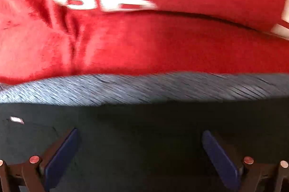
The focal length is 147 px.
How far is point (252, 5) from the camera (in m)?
0.141
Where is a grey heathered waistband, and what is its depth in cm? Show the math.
Location: (139, 87)
Edges: (151, 74), (152, 102)
Size in pixels = √((152 - 151)² + (102 - 74)²) = 28 px
Physical size ≈ 2.6 cm
Distance from the camera = focal length · physical size / size in pixels = 147 · 2.6 / 28 = 13.7 cm
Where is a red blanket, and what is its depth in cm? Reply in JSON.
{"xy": [162, 43], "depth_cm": 17.1}
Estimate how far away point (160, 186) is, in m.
0.102
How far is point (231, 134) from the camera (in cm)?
10.8
